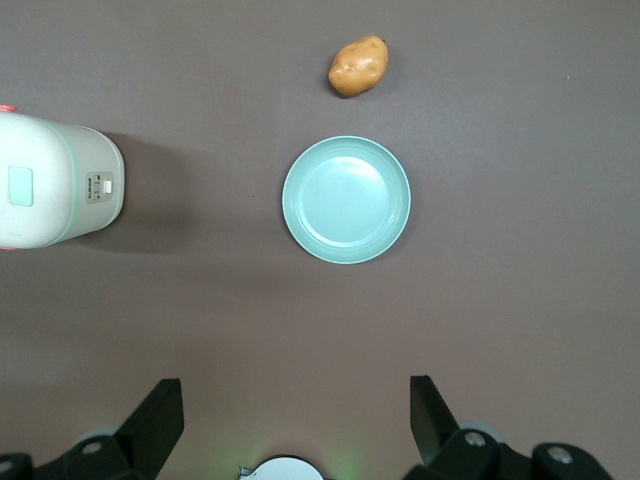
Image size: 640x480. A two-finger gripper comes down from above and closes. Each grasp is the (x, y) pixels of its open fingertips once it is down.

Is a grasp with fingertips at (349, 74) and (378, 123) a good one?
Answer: No

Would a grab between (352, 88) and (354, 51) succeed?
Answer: No

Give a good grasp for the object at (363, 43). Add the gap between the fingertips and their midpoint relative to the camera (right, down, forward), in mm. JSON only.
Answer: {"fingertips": [[347, 40], [370, 96]], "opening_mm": 85, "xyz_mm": [50, -250, 559]}

